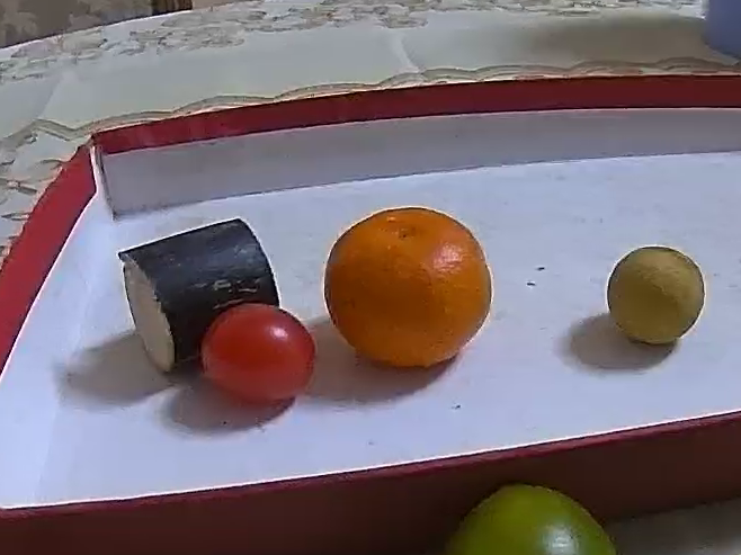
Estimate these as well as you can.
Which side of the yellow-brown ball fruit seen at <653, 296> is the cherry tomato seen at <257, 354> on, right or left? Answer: left
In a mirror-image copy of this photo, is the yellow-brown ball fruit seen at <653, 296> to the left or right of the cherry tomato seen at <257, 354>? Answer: left
